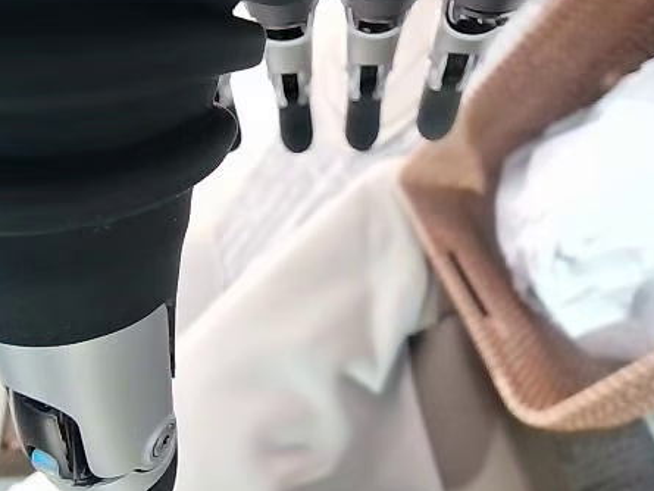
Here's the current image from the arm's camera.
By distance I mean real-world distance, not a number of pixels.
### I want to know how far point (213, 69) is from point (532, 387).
The direct distance between point (213, 69) and point (532, 387) works out to 33.1 centimeters.

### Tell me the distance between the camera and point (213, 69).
The estimated depth of point (213, 69) from the camera is 6.0 centimeters.

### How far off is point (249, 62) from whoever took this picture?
The estimated depth of point (249, 62) from the camera is 6.7 centimeters.

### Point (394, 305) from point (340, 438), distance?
The distance separating point (394, 305) and point (340, 438) is roughly 12.1 centimeters.

